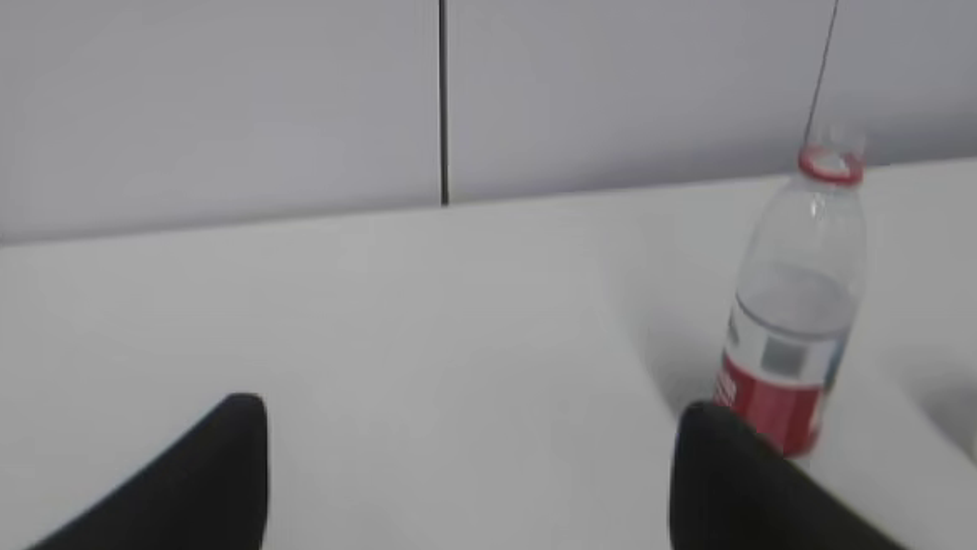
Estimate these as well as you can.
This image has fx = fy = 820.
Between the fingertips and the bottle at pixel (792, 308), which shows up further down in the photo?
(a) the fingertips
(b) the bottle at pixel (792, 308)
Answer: a
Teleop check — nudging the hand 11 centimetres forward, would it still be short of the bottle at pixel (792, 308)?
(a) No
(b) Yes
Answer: b
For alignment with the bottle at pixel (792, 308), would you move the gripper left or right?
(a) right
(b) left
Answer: a
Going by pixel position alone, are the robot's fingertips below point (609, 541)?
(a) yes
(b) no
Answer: b
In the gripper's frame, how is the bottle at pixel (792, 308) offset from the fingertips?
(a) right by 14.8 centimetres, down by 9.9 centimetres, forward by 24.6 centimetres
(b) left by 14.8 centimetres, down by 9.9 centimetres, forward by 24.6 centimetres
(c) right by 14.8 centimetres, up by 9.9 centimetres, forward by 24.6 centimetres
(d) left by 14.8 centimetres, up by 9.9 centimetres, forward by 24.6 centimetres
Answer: a
